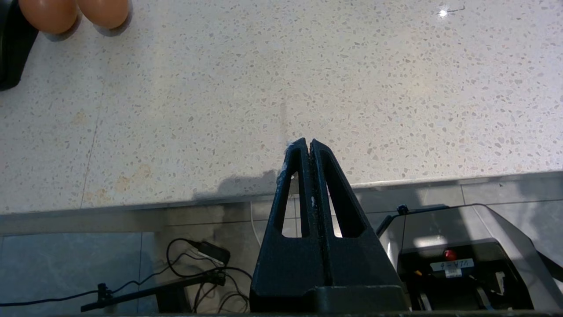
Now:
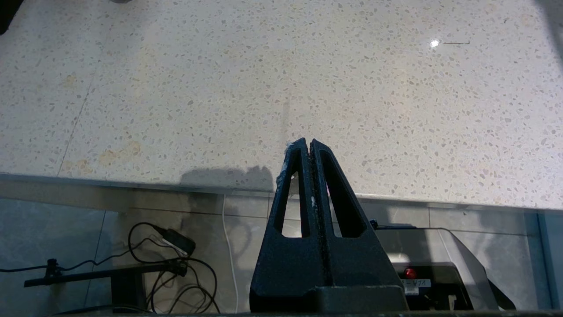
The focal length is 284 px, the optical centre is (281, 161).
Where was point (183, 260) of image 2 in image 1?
[220, 270]
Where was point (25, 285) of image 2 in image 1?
[82, 310]
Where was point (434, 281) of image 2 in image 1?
[477, 260]
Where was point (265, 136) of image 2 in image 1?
[266, 140]
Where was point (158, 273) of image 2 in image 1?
[199, 285]
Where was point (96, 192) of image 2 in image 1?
[129, 215]
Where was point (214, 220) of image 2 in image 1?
[245, 227]
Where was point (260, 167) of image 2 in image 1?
[266, 171]
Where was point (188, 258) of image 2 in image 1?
[225, 267]
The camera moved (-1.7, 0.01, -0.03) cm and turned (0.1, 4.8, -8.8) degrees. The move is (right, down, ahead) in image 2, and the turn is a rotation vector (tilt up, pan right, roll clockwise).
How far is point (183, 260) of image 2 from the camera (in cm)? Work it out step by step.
Same point in image 1: (220, 270)
Lens distortion: small
With the camera's turn undone = (220, 270) rotated by (-0.1, -4.8, 8.8) degrees = (178, 261)
Parallax in x = 178 − 183 = -5 px, too small to triangulate
Estimated depth ≈ 108.5 cm
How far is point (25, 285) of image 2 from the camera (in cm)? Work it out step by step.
Same point in image 1: (82, 310)
Lens distortion: small
With the camera's turn undone = (82, 310) rotated by (-0.1, -4.8, 8.8) degrees = (21, 285)
Parallax in x = 21 − 25 = -4 px, too small to triangulate
Estimated depth ≈ 108.4 cm
